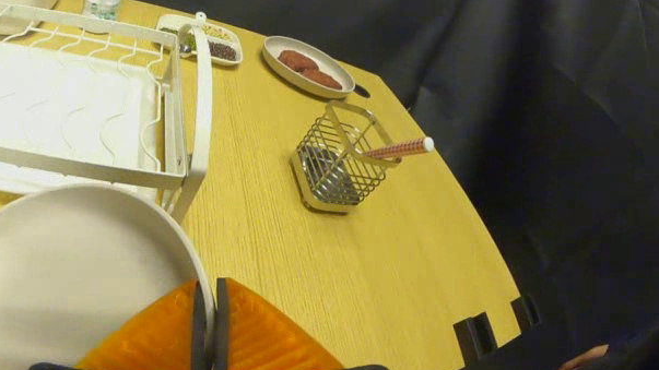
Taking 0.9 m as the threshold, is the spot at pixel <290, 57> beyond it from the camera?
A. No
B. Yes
A
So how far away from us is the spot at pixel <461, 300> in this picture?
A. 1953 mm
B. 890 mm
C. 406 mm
C
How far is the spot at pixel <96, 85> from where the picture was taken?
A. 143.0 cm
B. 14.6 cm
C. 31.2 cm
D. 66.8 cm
C
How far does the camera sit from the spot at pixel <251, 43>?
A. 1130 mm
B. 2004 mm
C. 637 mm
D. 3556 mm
C
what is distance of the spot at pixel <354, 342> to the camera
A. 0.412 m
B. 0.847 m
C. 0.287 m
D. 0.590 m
C
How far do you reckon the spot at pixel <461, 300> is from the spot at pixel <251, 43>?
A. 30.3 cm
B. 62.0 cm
B
